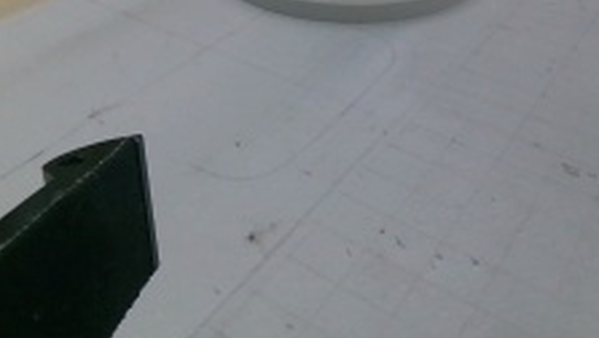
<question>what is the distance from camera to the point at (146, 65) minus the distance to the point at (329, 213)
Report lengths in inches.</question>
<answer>Approximately 3.5 inches</answer>
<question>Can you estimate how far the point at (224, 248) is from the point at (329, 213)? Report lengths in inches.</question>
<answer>Approximately 1.8 inches</answer>
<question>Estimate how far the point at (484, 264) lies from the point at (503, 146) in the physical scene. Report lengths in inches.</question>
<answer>Approximately 2.9 inches</answer>
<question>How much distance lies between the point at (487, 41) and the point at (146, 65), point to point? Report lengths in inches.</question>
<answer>Approximately 7.9 inches</answer>
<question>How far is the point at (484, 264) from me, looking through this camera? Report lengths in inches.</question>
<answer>Approximately 8.9 inches</answer>
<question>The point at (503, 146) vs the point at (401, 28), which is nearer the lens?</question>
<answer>The point at (503, 146)</answer>
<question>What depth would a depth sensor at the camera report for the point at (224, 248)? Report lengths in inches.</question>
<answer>Approximately 9.4 inches</answer>
